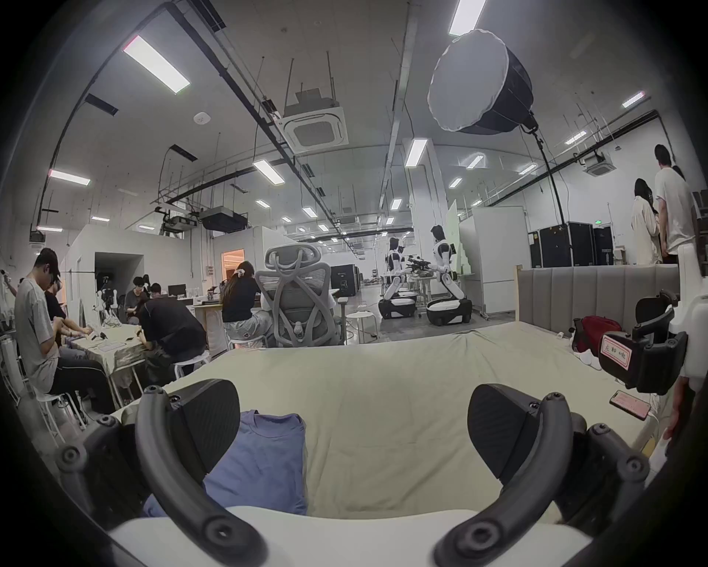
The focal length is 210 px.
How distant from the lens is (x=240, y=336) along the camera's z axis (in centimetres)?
155.5

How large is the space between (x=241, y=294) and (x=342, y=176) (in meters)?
6.588

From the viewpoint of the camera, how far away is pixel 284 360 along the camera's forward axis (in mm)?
1055

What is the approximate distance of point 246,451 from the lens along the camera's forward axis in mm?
373

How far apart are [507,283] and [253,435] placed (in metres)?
3.628

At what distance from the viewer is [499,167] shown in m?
5.714

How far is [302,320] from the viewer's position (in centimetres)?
138.3

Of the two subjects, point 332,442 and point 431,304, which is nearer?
point 332,442

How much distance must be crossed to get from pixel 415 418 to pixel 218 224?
7495 mm

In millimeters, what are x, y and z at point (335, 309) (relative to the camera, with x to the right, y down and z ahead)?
(-155, 211, 1718)

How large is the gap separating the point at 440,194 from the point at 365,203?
3.214m

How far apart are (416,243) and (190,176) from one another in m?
7.932

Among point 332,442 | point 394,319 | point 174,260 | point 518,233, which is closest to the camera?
point 332,442

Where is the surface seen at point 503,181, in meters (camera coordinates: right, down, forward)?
(5.841, -4.040, 6.268)

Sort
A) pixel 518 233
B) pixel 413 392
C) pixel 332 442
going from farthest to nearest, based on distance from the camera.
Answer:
pixel 518 233, pixel 413 392, pixel 332 442

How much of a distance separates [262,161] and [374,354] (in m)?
4.151

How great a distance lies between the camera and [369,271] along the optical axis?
26.352 ft

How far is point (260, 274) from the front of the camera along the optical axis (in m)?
1.286

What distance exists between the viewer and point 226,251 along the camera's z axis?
21.688 ft

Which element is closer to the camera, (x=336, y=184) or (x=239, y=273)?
(x=239, y=273)

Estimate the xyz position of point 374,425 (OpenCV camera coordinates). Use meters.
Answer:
(0.055, 0.388, 0.492)

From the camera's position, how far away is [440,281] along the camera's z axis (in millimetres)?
3133

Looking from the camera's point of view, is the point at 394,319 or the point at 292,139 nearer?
the point at 292,139
